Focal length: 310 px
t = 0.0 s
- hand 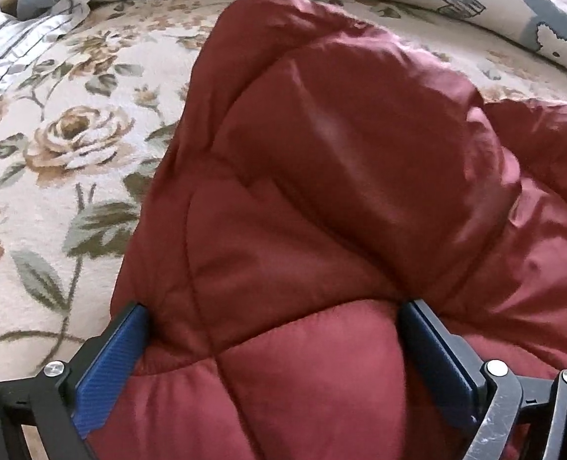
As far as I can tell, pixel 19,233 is 21.3 cm from the camera.
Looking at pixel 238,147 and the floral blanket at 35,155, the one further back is the floral blanket at 35,155.
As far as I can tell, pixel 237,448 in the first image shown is 8.4 cm from the camera.
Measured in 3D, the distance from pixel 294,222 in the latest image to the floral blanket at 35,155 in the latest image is 32.8 cm.
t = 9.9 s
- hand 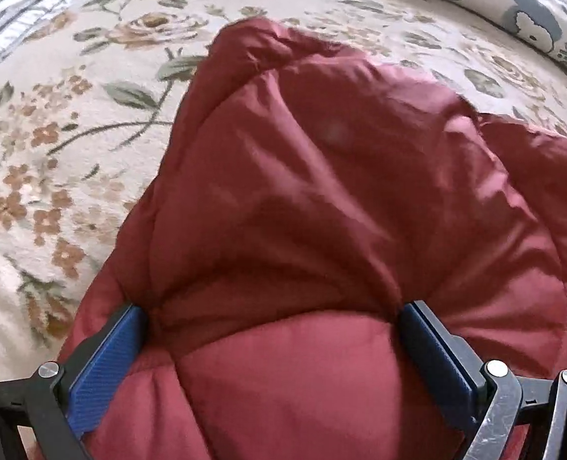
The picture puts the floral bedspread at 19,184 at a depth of 21.2 cm.
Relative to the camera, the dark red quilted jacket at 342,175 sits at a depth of 10.8 cm.
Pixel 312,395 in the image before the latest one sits 9.0 cm from the camera.
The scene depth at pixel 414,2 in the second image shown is 49.9 cm.
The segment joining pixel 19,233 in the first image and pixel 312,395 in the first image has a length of 29.1 cm.
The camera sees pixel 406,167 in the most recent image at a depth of 10.8 cm.
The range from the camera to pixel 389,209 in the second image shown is 10.9 cm.
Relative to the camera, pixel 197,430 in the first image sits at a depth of 8.6 cm.
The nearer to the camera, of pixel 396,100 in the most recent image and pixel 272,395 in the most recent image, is pixel 272,395 in the most recent image.
